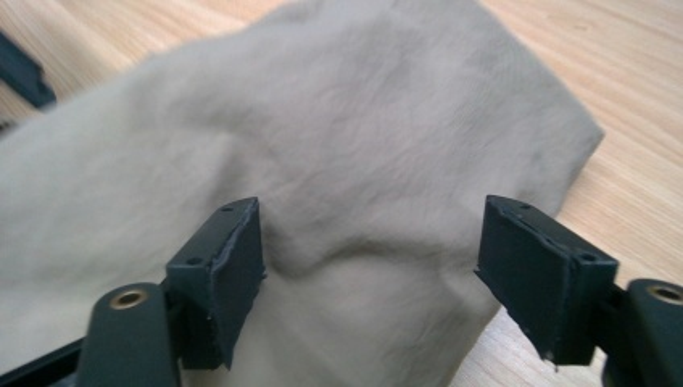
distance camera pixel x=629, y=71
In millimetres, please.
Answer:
Approx. 227 mm.
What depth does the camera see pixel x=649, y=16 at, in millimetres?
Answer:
Approx. 262 mm.
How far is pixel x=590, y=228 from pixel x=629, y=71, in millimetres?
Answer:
Approx. 134 mm.
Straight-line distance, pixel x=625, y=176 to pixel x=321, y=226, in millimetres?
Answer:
Approx. 163 mm.
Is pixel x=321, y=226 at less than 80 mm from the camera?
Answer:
No.
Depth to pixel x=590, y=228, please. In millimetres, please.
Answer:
Approx. 164 mm.
